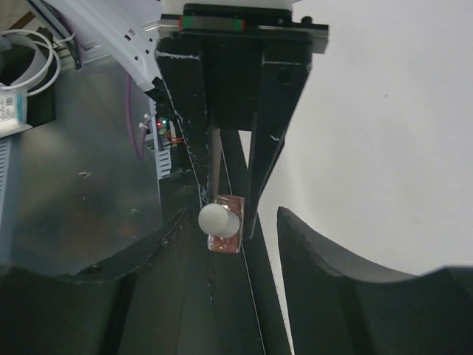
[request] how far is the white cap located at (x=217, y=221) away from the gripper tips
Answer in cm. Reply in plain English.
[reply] The gap from the gripper tips to the white cap located at (x=217, y=221) is around 1.1 cm.
